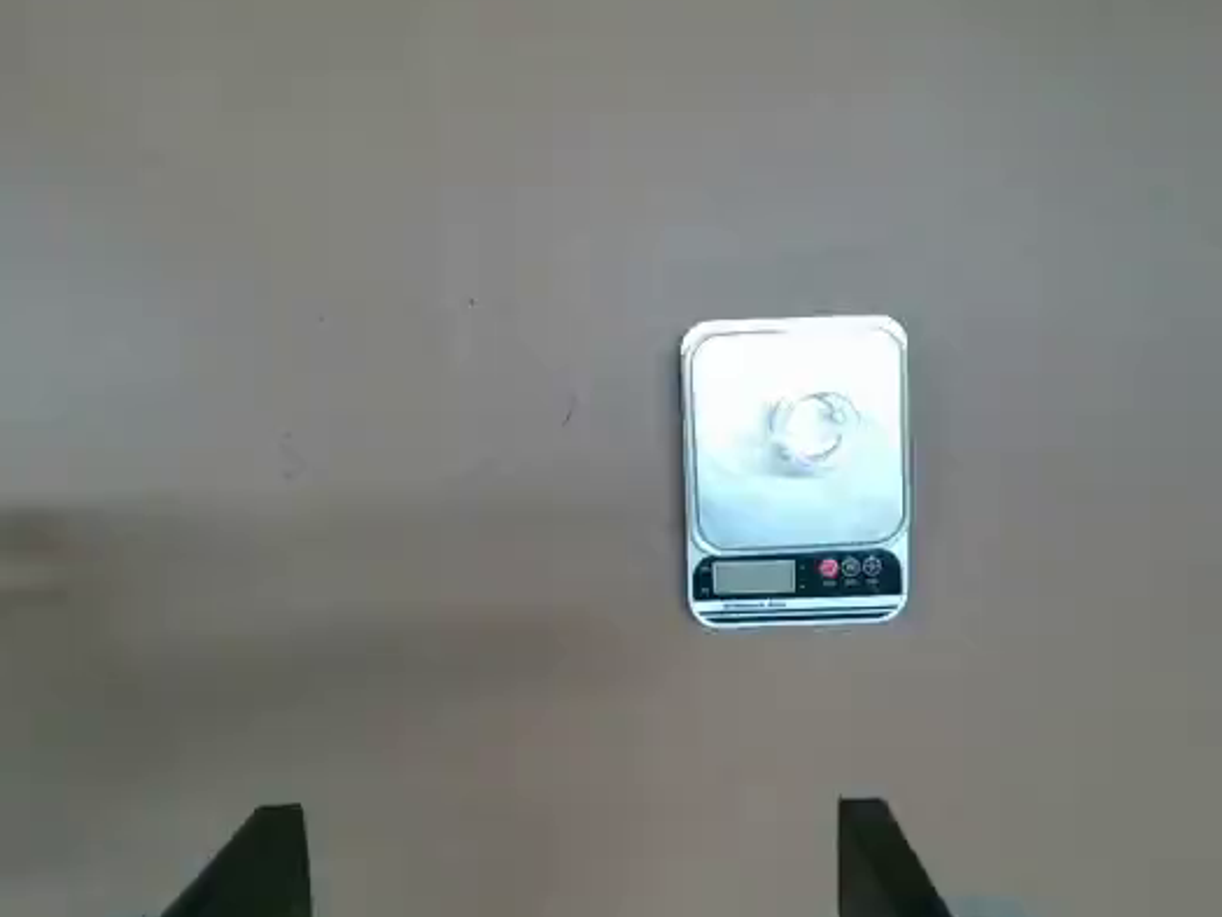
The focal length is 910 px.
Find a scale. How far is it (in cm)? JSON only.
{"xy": [796, 402], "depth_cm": 57.6}
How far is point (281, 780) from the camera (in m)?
0.641
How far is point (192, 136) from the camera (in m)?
0.591
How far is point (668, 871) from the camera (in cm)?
64.6
